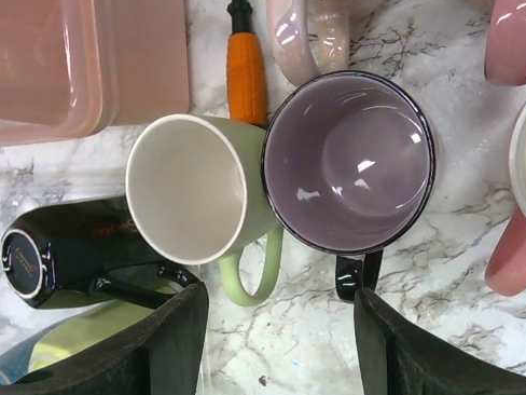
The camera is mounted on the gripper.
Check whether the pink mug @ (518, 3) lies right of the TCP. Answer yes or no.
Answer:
yes
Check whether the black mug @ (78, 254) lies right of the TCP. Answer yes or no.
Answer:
no
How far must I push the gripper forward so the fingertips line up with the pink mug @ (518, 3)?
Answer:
3.0 in
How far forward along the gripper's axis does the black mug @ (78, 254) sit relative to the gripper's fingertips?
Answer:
3.6 in
